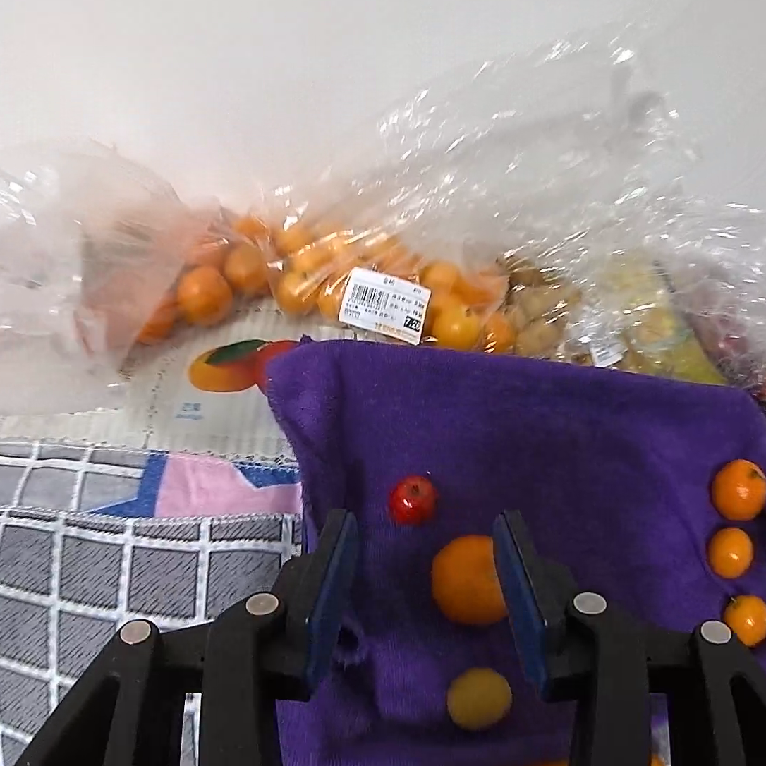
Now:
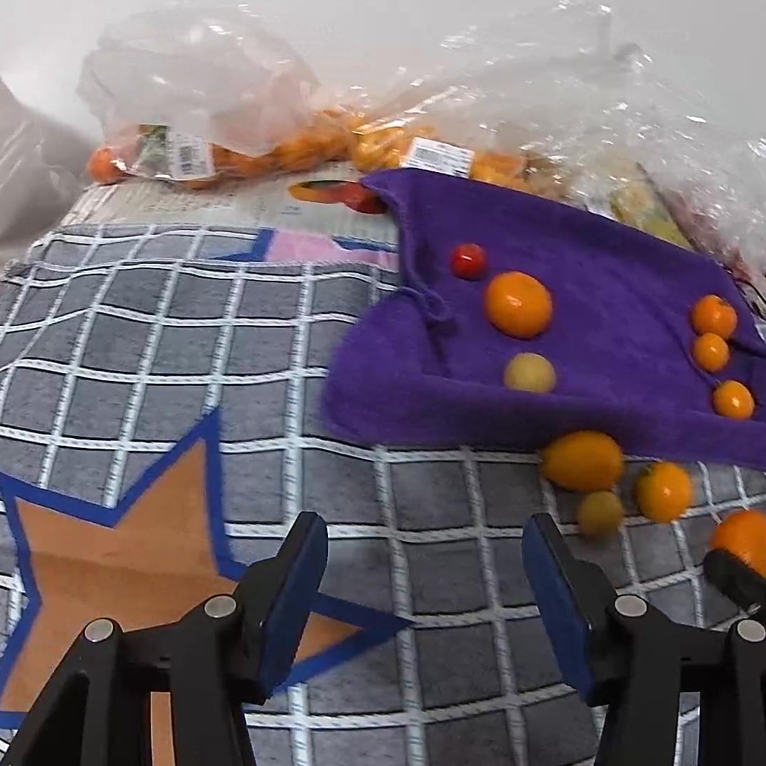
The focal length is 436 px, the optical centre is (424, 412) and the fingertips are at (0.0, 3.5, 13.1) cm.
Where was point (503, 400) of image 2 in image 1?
[439, 760]
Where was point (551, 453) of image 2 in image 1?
out of view
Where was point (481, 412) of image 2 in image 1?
out of view
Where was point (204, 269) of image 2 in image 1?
[90, 529]
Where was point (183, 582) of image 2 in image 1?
out of view
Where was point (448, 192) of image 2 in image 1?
[391, 376]
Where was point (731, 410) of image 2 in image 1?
[744, 631]
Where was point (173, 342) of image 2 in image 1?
[72, 635]
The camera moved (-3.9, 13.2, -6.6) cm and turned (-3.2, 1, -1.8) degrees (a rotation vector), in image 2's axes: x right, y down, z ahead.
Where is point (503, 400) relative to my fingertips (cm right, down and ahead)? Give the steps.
Match in image 1: (439, 760)
Lens distortion: too large to triangulate
Depth by eye: about 19.3 cm
Right of the camera = (x - centre x) * depth / focal length = (503 - 424) * 19.3 / 436 = 3.5 cm
Down from the camera = (y - centre y) * depth / focal length = (400 - 412) * 19.3 / 436 = -0.5 cm
From the fingertips = (right, down, depth) - fingertips = (3.5, -0.5, 19.3) - (0.0, 3.5, 13.1) = (3.5, -4.0, 6.2) cm
Is that point where the fingertips would close? no
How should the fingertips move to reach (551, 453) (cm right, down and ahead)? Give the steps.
Match in image 1: out of view, so can't triangulate
Depth by eye: about 20.5 cm
Right of the camera: about 6.2 cm
Down from the camera: about 2.0 cm
From the fingertips = (right, down, depth) - fingertips = (6.2, 2.0, 20.5) - (0.0, 3.5, 13.1) = (6.2, -1.5, 7.4) cm
Is that point where the fingertips would close? no
